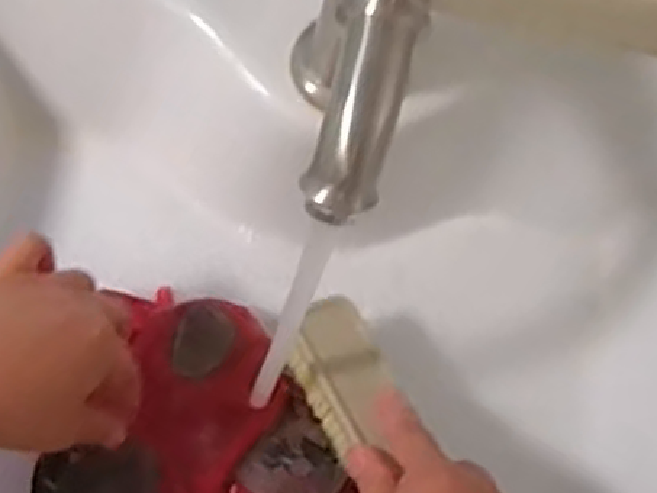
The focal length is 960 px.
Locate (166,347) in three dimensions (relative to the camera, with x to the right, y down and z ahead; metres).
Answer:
(-0.086, 0.053, 0.496)

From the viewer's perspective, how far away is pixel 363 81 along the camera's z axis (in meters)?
0.360

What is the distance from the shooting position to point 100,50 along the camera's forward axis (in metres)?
0.518

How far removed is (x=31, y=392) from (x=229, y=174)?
220mm

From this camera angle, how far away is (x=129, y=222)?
0.550m

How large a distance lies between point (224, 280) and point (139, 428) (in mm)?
124

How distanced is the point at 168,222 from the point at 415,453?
206mm

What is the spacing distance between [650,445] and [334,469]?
16.4 cm

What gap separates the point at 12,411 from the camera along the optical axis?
357 mm

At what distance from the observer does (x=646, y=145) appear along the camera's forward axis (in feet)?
1.818

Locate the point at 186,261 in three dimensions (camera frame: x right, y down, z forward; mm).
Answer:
(-85, 9, 558)

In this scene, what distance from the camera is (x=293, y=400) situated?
1.666ft

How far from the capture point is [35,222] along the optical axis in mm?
543

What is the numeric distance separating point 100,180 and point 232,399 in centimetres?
15.2

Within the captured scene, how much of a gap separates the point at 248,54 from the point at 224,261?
0.385 feet

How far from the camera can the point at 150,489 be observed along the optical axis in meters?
0.455

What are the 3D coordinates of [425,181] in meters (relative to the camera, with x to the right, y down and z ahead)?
(0.048, -0.033, 0.541)

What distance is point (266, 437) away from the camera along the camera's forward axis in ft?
1.609
